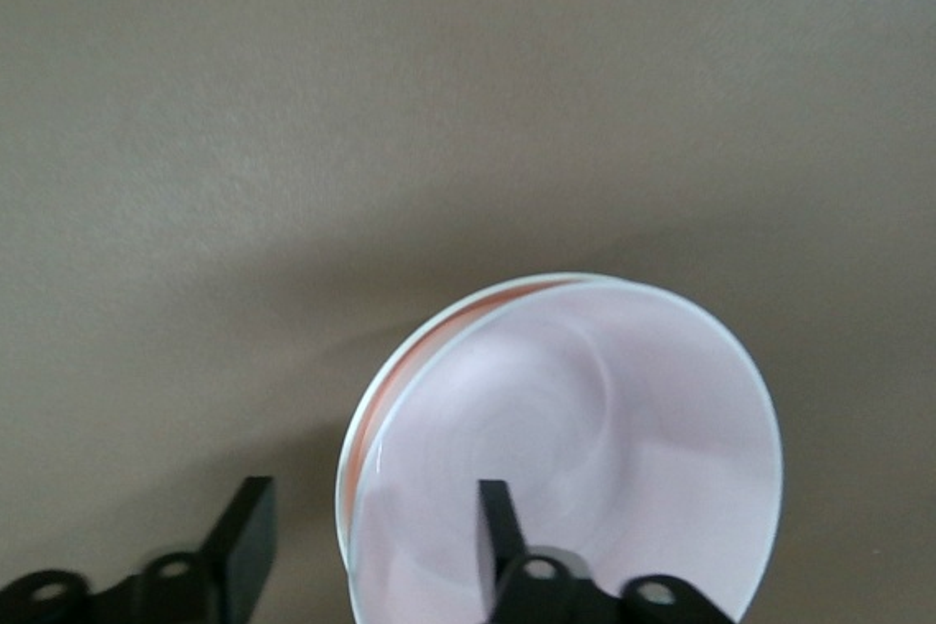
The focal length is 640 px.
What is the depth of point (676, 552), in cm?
19.4
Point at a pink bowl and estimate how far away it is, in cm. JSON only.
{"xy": [607, 427], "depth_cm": 21.3}
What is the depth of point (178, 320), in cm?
20.2
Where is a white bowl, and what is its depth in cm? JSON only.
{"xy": [347, 465], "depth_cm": 18.9}
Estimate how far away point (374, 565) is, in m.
0.188
